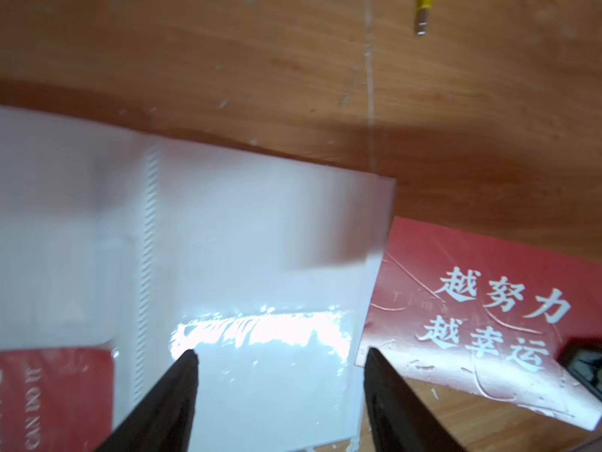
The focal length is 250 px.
Query: How far to go forward till I'm level with the red card at (481,305)? A rough figure will do. Reply in plain English.
Result: Estimated 2 in.
Query: Tell me whether the red card at (481,305) is left or right of the end effector. Reply in plain English.
Result: Going by the photo, right.
